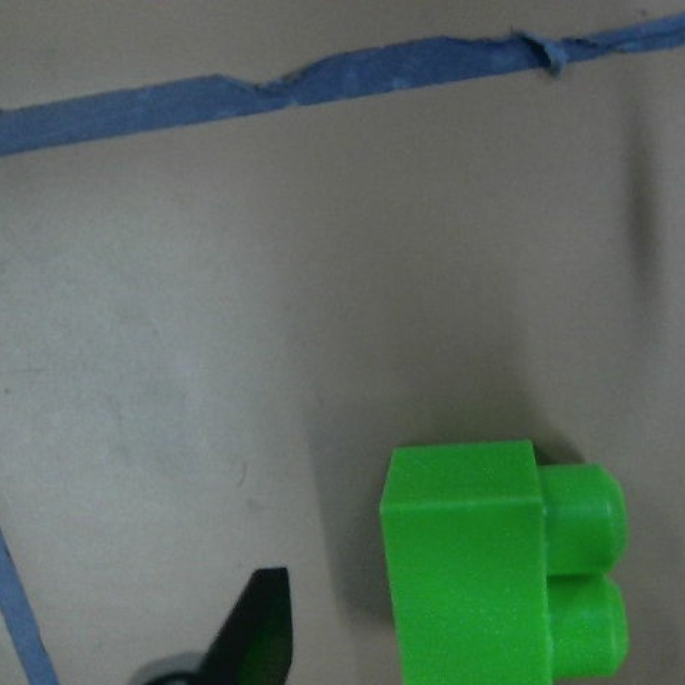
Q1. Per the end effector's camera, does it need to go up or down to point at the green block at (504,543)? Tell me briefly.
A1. Up, as the camera sees it.

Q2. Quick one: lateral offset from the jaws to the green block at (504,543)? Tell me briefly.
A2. Roughly 0.003 m to the right for the green block at (504,543).

